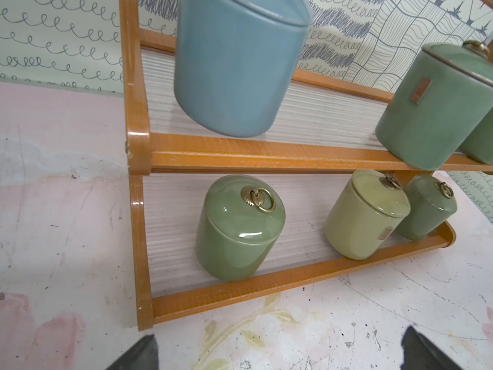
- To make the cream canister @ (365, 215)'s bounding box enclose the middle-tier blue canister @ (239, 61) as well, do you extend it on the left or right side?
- Left.
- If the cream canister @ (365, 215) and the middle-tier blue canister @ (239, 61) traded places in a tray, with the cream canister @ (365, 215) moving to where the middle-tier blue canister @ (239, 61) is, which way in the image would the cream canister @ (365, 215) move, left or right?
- Left.
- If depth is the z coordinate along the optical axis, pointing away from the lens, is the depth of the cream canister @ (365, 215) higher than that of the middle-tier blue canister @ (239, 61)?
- Yes.
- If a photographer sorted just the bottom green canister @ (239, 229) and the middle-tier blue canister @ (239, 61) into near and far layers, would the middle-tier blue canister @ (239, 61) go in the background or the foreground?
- The foreground.
